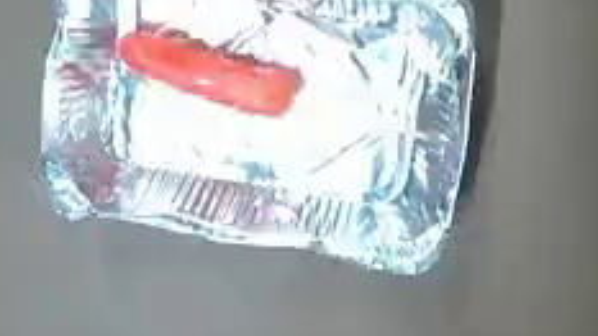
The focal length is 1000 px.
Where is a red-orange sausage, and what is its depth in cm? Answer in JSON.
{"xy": [250, 85], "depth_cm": 54.1}
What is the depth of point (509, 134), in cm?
55.7
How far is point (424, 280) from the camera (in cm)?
58.1
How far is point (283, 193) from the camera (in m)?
0.564
